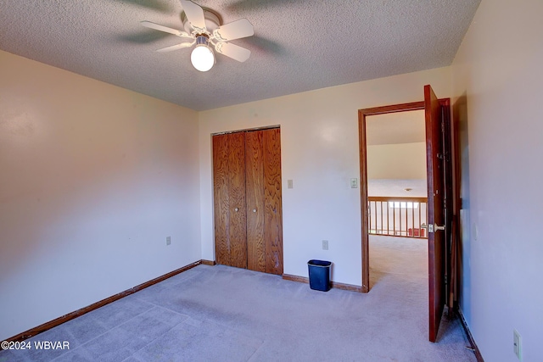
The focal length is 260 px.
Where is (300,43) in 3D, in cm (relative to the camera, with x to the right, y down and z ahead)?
(24, -112, 207)

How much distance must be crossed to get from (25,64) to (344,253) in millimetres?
3633

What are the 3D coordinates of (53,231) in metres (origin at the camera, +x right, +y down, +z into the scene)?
(-2.03, 0.47, 2.38)

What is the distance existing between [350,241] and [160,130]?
112 inches

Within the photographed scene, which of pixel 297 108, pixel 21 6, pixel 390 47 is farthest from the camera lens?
pixel 297 108

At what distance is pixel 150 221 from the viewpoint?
10.7 feet

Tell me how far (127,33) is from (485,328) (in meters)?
3.19

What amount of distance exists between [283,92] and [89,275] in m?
3.00

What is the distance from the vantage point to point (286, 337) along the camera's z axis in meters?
2.11

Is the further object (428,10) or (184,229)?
(184,229)

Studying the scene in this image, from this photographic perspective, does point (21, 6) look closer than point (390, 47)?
Yes

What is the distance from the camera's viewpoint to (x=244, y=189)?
12.3 feet

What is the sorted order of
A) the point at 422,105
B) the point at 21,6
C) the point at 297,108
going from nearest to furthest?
the point at 21,6 → the point at 422,105 → the point at 297,108

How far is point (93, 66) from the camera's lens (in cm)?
240

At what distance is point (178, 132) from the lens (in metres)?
3.72

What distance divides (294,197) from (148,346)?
2151 mm

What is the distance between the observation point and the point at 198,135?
13.4 ft

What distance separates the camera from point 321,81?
2920 mm

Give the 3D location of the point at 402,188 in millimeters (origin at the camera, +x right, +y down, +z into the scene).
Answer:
(3895, 227, 7582)

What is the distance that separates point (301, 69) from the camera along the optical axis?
258 centimetres

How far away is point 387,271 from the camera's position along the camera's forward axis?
3.58 meters

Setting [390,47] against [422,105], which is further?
[422,105]

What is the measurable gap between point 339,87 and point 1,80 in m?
3.18
